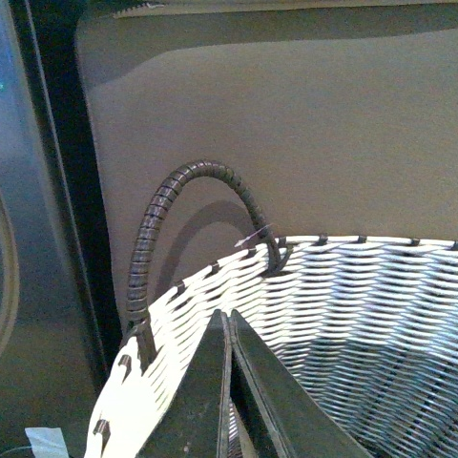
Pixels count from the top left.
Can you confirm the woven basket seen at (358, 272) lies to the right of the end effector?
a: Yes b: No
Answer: a
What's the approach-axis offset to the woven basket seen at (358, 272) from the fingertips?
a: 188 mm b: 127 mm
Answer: a
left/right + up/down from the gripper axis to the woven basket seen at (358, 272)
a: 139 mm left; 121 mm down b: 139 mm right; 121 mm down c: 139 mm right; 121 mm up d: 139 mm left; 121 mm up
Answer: b
